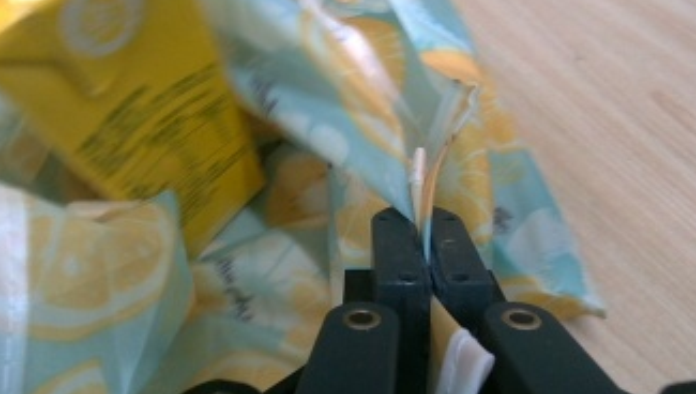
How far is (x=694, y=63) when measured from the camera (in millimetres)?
205

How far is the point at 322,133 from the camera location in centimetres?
12.6

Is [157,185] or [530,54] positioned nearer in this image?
[157,185]

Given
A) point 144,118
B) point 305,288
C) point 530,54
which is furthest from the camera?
point 530,54

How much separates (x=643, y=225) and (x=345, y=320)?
15.4cm

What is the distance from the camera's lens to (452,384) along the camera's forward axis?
0.07m

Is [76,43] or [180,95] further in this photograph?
[180,95]

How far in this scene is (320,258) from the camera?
0.17 metres

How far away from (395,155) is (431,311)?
0.153 ft

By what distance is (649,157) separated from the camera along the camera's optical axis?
18.5cm

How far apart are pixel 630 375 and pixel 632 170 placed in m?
0.08

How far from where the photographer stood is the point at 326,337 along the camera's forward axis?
0.216ft

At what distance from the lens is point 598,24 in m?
0.21

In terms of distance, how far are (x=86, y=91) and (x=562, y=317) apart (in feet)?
0.51

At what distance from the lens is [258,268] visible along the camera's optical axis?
166 millimetres

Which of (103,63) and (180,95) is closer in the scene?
(103,63)

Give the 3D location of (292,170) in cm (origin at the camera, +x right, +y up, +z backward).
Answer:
(-2.1, 1.0, -18.2)

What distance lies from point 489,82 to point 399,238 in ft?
0.41

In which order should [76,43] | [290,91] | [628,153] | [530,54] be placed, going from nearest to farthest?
[76,43]
[290,91]
[628,153]
[530,54]

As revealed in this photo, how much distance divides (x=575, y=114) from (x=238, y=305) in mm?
156

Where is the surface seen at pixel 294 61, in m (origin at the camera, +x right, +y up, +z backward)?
(-0.014, 0.036, -0.127)

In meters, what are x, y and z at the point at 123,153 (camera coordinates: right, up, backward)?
(-0.053, 0.010, -0.113)

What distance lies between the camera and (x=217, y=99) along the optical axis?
0.13 metres
